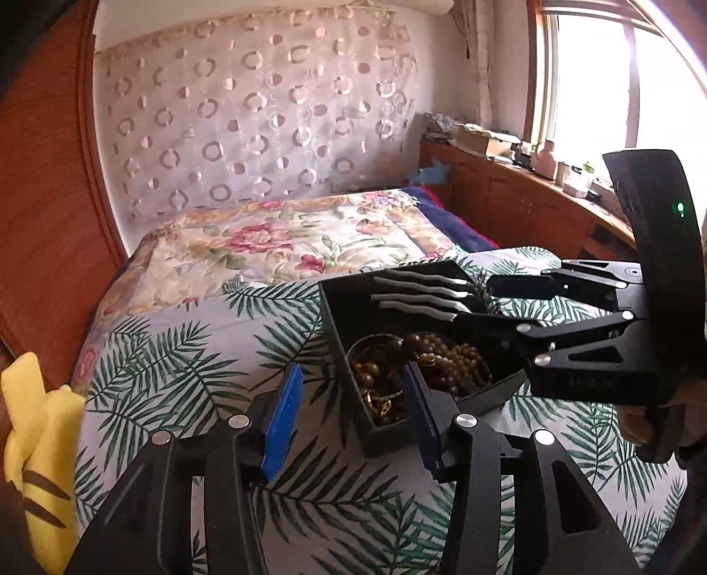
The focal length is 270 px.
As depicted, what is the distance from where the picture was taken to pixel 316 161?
179.2 cm

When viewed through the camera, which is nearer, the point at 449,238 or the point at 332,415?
the point at 332,415

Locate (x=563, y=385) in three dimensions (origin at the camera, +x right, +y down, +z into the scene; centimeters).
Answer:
(8.6, 3.4, 8.3)

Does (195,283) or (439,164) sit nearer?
(195,283)

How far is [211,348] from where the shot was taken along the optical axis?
228mm

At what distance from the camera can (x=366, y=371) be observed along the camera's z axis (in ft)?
0.634

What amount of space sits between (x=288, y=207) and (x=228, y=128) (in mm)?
913

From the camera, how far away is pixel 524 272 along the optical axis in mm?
331

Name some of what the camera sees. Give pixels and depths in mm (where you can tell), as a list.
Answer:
- palm-leaf cloth (221, 354): 223 mm
- yellow plush toy (39, 451)
- wavy-pronged hair comb (423, 299)
- floral quilt (287, 239): 972 mm
- cluttered shelf (530, 177): 1120 mm
- black open box (340, 327)

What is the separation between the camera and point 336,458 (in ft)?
0.525

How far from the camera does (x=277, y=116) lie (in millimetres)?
1482

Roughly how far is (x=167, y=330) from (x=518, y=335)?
1.010ft

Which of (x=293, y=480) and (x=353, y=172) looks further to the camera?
(x=353, y=172)

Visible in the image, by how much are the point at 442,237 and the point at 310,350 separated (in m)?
0.909

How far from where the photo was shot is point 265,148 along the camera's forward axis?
160.7 centimetres

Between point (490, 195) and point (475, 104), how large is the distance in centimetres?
86.5

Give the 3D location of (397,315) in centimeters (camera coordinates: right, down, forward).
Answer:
(4.0, 1.2, 24.1)

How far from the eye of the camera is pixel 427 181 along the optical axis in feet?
5.425
